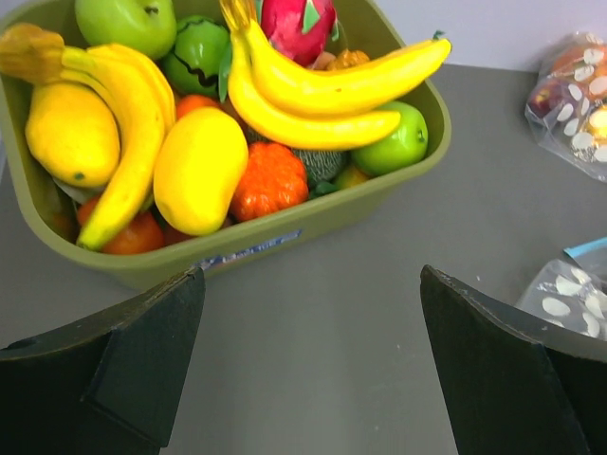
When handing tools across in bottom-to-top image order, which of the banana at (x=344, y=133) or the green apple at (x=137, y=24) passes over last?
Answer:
The green apple.
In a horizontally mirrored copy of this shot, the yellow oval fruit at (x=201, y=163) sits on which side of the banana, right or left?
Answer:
Right.
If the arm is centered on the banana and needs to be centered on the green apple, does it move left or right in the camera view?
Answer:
Left.
